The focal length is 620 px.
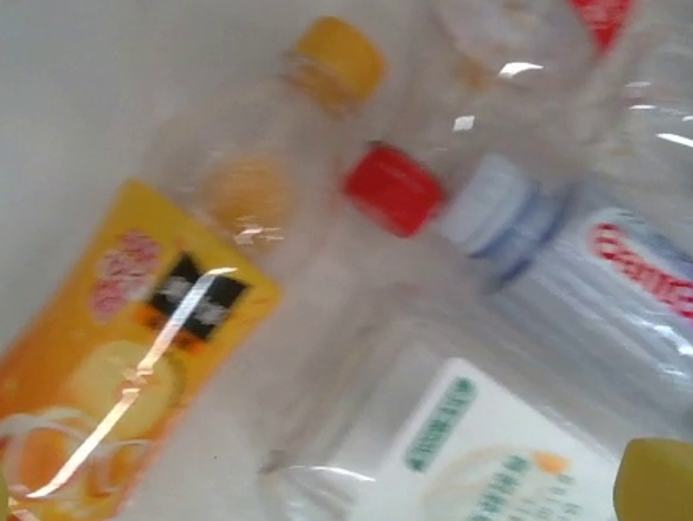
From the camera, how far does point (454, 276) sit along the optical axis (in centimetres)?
23.6

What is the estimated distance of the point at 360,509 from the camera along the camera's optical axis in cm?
17.8

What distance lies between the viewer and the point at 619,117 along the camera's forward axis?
207 mm

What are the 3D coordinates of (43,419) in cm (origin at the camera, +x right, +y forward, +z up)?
(-8.2, 16.3, -4.3)

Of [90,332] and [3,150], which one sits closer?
[90,332]

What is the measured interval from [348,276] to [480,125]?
0.237ft

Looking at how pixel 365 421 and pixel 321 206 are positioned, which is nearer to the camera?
pixel 365 421

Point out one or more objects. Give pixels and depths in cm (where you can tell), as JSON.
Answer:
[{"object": "red-capped bottle", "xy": [395, 189], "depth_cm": 19.7}, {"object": "flattened clear bottle", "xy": [487, 480]}, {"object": "yellow-capped bottle", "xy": [134, 354], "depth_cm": 16.8}]

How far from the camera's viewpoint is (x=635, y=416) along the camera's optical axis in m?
0.211

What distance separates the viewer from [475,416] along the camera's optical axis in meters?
0.184

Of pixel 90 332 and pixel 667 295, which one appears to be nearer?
pixel 90 332

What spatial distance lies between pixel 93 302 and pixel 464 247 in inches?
4.71

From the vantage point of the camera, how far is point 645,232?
19.6 centimetres

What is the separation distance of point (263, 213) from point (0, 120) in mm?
115

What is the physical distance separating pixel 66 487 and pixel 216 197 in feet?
0.297

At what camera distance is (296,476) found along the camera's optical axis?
0.615ft

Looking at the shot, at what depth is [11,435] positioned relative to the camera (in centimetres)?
16.1

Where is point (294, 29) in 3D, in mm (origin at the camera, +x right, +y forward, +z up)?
(-20, 236, 90)
